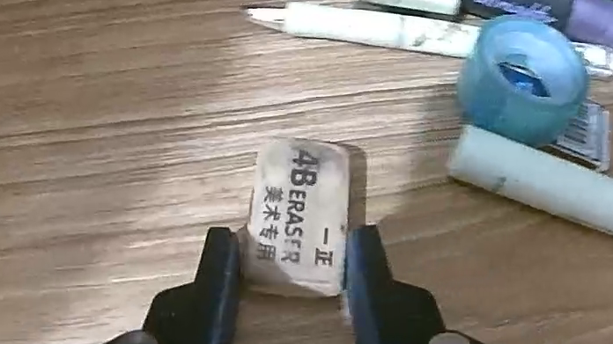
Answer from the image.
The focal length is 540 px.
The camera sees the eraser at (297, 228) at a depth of 0.126 m.
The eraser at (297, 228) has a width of 0.024 m.
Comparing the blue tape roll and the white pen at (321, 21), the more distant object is the white pen.
